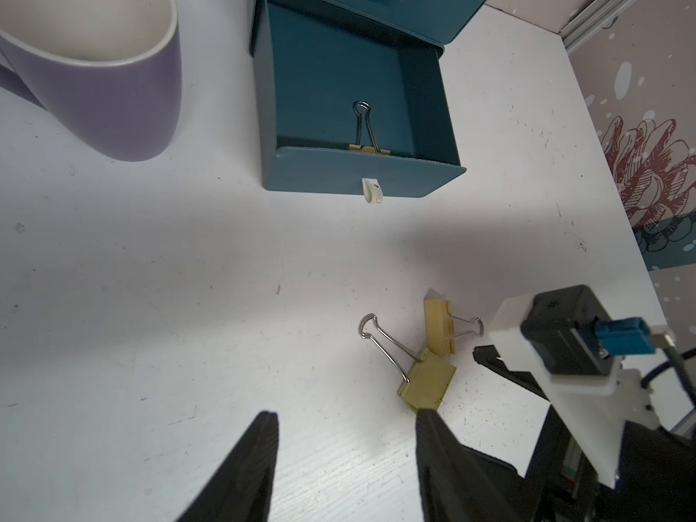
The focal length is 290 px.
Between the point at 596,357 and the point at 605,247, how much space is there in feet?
1.593

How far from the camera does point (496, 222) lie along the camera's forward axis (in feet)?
1.272

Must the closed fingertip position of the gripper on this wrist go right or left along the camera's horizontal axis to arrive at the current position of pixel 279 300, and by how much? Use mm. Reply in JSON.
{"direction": "left", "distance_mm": 58}

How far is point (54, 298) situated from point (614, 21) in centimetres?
97.1

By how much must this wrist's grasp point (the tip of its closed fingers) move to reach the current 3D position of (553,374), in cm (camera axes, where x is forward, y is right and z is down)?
(5.2, 10.3, 0.5)

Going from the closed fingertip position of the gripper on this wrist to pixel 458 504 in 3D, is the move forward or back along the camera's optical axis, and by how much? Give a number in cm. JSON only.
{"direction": "back", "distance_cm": 3.2}

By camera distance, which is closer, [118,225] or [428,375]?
[118,225]

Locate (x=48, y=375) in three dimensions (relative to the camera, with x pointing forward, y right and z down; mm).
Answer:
(179, -182, 65)

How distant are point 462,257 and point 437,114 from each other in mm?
153

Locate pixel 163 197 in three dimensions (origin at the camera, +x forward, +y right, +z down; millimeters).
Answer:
(227, -143, -47)

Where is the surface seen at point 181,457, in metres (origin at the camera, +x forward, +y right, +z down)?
(0.197, -0.111, 0.122)

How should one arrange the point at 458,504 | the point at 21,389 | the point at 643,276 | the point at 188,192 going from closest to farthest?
1. the point at 458,504
2. the point at 21,389
3. the point at 188,192
4. the point at 643,276

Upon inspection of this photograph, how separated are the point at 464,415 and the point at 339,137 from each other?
0.976ft

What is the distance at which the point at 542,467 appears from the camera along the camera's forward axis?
0.166 meters

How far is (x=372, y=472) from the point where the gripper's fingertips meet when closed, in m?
0.191

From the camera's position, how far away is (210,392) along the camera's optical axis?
212mm

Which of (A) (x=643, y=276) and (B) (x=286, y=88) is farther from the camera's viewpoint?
(A) (x=643, y=276)

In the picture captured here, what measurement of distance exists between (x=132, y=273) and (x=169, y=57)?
135 millimetres

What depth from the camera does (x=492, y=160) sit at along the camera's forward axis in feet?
1.361

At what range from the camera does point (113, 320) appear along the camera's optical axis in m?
0.198

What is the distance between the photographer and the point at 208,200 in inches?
9.48

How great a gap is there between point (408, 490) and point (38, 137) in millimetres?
381

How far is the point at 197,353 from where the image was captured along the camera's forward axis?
0.701 feet

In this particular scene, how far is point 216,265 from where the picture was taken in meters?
0.232

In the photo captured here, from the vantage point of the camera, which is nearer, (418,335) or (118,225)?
(118,225)

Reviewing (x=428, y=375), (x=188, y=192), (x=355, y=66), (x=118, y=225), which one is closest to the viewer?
(x=118, y=225)

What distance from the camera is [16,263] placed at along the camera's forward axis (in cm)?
18.4
